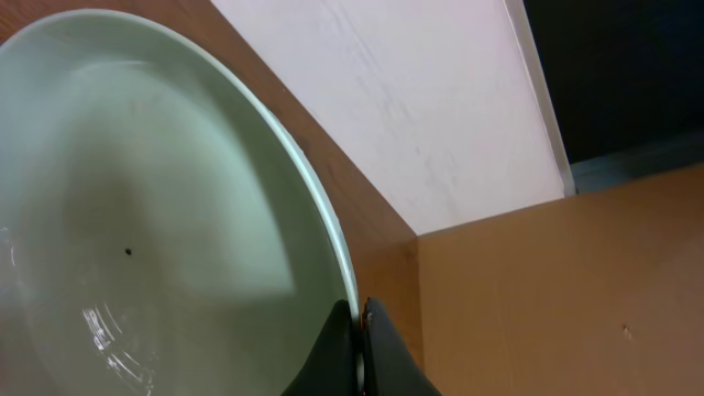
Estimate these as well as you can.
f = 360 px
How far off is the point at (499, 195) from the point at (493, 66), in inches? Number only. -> 13.7
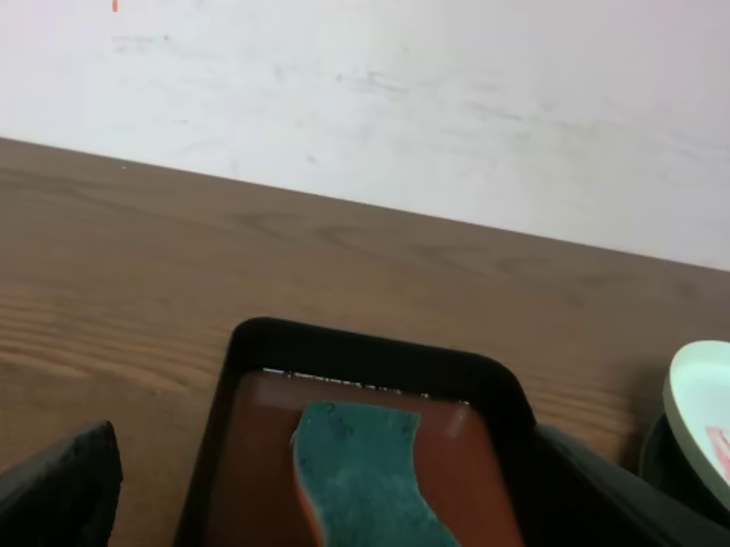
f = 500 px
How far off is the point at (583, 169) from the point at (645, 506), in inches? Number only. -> 24.2
